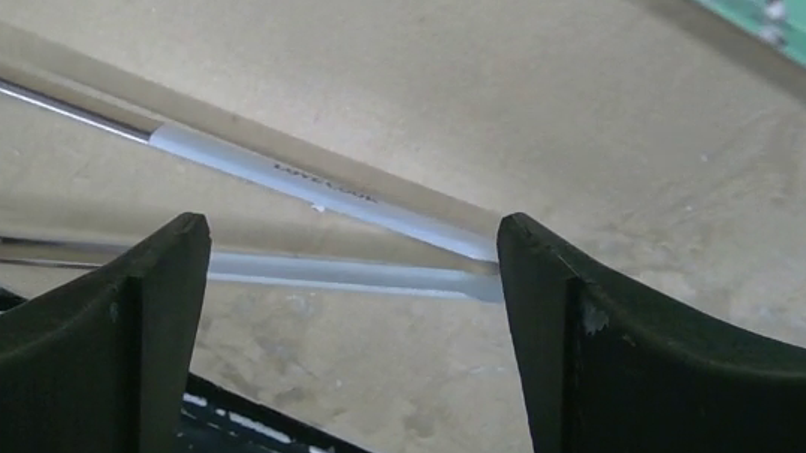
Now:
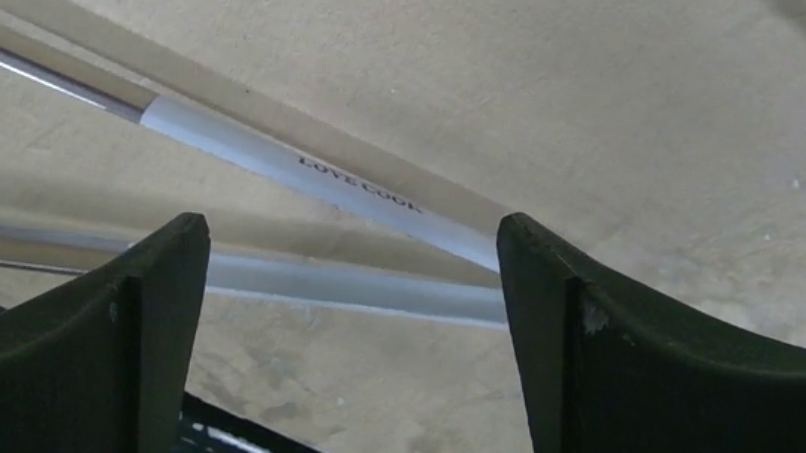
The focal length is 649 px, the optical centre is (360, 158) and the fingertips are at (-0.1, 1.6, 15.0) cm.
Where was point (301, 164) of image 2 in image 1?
[278, 170]
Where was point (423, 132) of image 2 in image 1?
[377, 139]
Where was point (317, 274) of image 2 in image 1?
[308, 267]
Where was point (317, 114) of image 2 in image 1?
[291, 131]
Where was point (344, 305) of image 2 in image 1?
[334, 294]
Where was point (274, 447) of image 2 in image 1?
[287, 430]
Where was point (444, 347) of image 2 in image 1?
[422, 328]
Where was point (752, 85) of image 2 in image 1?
[646, 76]
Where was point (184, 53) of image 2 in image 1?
[185, 92]
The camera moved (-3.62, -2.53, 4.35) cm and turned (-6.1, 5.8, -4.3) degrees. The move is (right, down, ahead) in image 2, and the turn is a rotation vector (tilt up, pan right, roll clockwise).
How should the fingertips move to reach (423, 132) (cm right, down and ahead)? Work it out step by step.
Same point in image 1: (377, 139)
Lens distortion: small
With the camera's turn undone = (377, 139) rotated by (6.1, -5.8, 4.3) degrees = (315, 68)
Shift in x = 315 − 423 = -108 px
Pixels from centre = 315 − 360 = -45 px
Depth = (focal length × move right − pixels from centre × move ahead) / shift = (649 × (-3.62) − (-45) × 4.35) / (-108) = (-2349.38 − (-195.75)) / (-108) = -2153.63 / (-108) = 19.9 cm
Right of the camera = (x − centre x) × depth / focal length = (423 − 360) × 19.9 / 649 = 1.9 cm
Down from the camera = (y − centre y) × depth / focal length = (132 − 158) × 19.9 / 649 = -0.8 cm
Offset = (right, down, depth) − fingertips = (1.9, -0.8, 19.9) − (-0.1, 1.6, 15.0) = (2.0, -2.4, 4.9) cm
Would the fingertips close on that exact spot? no
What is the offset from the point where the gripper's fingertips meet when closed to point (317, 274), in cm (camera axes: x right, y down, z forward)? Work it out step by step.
Same point in image 1: (308, 267)
Lens distortion: small
With the camera's turn undone = (308, 267) rotated by (6.1, -5.8, 4.3) degrees = (237, 191)
Shift in y = 191 − 274 = -83 px
Pixels from centre = 191 − 158 = 33 px
Depth = (focal length × move down − pixels from centre × move ahead) / shift = (649 × (-2.53) − 33 × 4.35) / (-83) = (-1641.97 − 143.55) / (-83) = -1785.52 / (-83) = 21.5 cm
Right of the camera = (x − centre x) × depth / focal length = (317 − 360) × 21.5 / 649 = -1.4 cm
Down from the camera = (y − centre y) × depth / focal length = (274 − 158) × 21.5 / 649 = 3.8 cm
Offset = (right, down, depth) − fingertips = (-1.4, 3.8, 21.5) − (-0.1, 1.6, 15.0) = (-1.3, 2.2, 6.5) cm
Would the fingertips close on that exact spot? no
